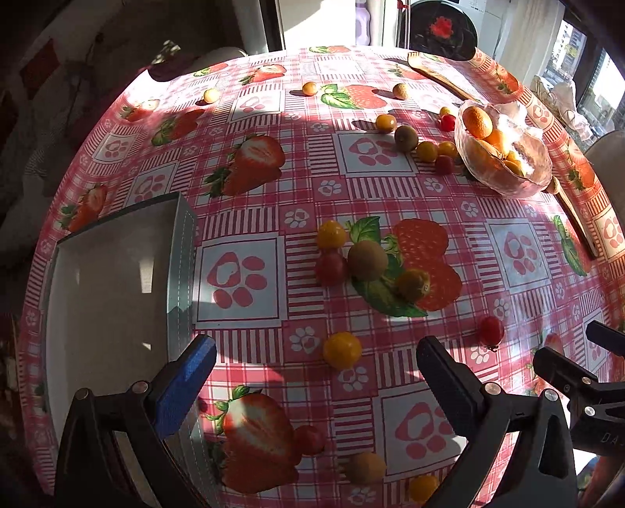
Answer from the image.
How much jaw opening does the kiwi at 367,260 require? A rough figure will do. 1 inch
depth from camera for the yellow tomato at 341,348
A rough figure will do. 5 inches
